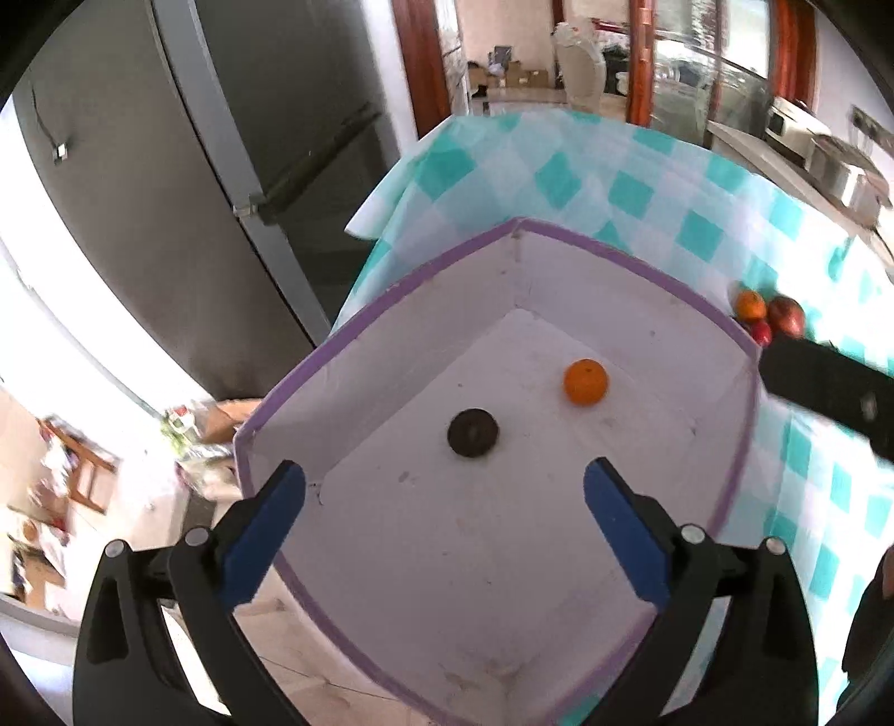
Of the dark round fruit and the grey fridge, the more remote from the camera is the grey fridge.
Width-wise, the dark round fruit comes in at 4.1 centimetres.
